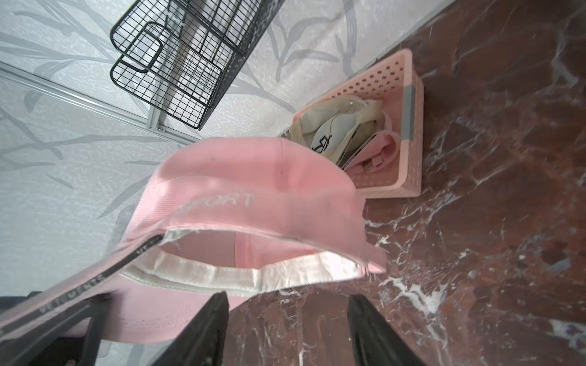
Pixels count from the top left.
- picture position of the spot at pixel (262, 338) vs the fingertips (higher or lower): lower
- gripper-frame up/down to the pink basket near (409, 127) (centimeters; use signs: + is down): -3
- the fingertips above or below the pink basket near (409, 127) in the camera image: below
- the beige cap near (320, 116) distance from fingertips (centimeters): 42
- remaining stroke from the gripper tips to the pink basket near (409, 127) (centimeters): 22
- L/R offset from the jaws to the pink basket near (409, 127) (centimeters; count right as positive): +17
